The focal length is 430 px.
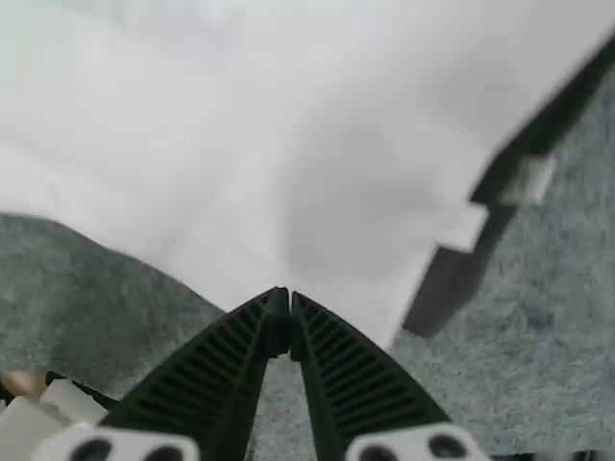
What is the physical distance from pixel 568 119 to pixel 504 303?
0.399 feet

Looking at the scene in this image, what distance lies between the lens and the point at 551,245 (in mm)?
208

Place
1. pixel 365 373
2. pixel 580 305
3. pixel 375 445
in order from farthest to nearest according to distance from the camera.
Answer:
pixel 580 305 > pixel 365 373 > pixel 375 445

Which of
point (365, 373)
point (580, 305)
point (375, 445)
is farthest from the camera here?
point (580, 305)

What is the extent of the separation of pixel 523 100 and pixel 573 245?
4.66 inches

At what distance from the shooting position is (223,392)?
0.296 feet

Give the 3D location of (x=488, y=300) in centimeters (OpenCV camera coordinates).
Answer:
(8.7, 3.5, 22.2)

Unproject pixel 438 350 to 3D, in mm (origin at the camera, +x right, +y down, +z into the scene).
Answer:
(66, 65, 236)

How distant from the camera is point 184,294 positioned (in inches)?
8.73

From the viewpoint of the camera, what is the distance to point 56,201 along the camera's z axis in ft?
0.475

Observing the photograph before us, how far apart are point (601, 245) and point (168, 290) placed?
8.37 inches

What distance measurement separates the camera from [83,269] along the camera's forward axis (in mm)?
217

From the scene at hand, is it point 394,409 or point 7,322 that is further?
point 7,322

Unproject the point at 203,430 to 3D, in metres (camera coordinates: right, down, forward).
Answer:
(-0.021, 0.037, 0.081)

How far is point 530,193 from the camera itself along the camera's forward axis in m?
0.130

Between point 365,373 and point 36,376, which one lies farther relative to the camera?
point 36,376

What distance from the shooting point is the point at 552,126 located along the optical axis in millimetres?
125

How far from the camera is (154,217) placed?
0.484 feet

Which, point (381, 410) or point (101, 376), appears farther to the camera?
point (101, 376)

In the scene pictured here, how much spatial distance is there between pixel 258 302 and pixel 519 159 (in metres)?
0.087

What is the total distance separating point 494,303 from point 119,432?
194 millimetres

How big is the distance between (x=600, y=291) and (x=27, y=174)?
25.3cm

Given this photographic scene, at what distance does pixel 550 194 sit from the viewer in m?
0.197
